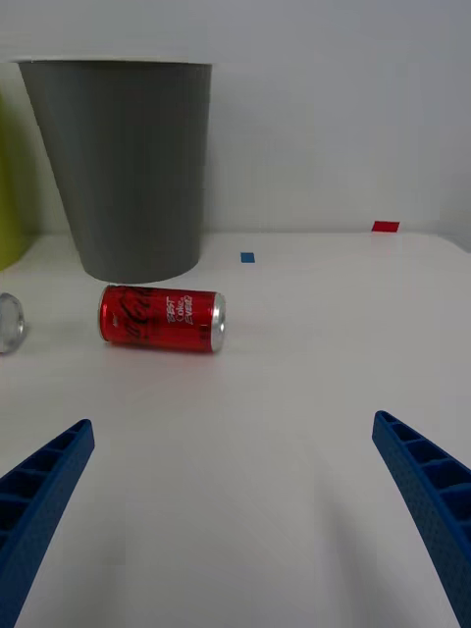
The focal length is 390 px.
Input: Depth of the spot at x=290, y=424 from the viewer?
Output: 0.279 m
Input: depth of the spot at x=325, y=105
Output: 0.542 m
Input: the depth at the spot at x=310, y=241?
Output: 0.603 m
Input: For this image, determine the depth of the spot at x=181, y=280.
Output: 0.479 m
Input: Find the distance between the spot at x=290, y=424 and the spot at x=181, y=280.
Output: 0.258 m
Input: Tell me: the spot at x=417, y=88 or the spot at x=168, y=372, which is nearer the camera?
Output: the spot at x=168, y=372
